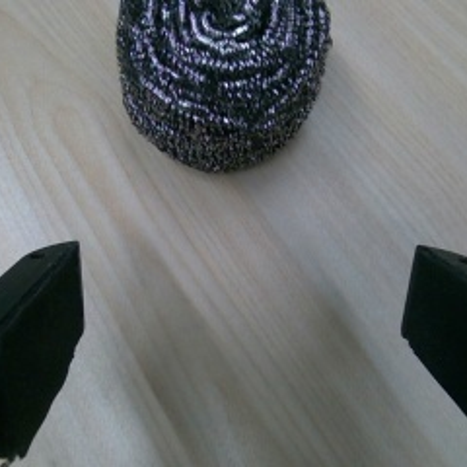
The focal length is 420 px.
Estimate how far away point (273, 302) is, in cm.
12.5
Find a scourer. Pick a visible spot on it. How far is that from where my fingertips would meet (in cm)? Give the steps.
Where the fingertips would meet: at (235, 257), depth ≈ 11.2 cm
Scourer: at (224, 78), depth ≈ 10.2 cm
Ahead = object depth - fingertip depth = 10.2 - 11.2 = -1.0 cm
Right of the fingertips ≈ -0.3 cm
Down from the fingertips ≈ -4.4 cm
Total distance = √(ahead² + right² + down²) = √((-1.0)² + (-0.3)² + (-4.4)²) = 4.5 cm
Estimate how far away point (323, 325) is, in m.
0.123
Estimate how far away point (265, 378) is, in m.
0.120
